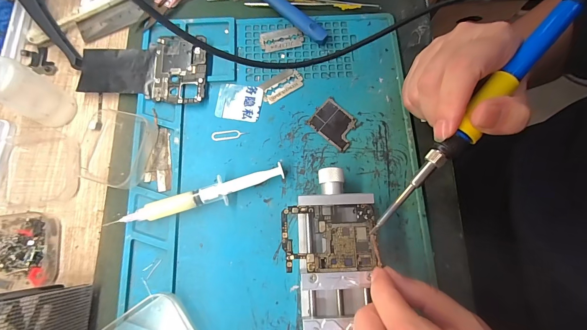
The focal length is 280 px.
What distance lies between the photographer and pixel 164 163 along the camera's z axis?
24.8cm

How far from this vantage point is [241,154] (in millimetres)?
251

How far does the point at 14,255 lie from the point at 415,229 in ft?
1.037

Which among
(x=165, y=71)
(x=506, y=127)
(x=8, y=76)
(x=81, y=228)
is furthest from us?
(x=165, y=71)

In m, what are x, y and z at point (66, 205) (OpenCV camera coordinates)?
(-0.194, 0.035, 0.242)

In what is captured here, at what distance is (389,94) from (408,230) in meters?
0.124

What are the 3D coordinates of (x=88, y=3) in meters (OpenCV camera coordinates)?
(-0.203, -0.159, 0.280)

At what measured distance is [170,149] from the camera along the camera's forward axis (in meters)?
0.250

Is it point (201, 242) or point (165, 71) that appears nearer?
point (201, 242)

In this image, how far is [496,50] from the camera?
173 mm

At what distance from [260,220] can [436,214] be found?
15.0 centimetres

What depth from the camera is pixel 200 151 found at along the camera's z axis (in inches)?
9.88

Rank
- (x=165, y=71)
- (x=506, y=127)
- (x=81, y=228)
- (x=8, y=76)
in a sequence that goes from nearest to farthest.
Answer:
(x=506, y=127) → (x=8, y=76) → (x=81, y=228) → (x=165, y=71)

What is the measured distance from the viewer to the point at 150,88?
0.853 ft

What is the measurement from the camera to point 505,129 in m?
0.173

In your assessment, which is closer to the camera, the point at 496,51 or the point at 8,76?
the point at 496,51

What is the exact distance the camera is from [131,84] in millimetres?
261

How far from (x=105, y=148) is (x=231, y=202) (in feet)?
0.414

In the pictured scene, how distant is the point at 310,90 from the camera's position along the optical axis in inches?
10.49

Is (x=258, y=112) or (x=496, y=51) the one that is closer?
(x=496, y=51)

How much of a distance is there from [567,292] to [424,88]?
24.5 cm

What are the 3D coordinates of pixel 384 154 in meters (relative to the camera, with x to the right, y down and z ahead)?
(0.081, -0.009, 0.252)

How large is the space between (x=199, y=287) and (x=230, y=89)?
17.2 cm
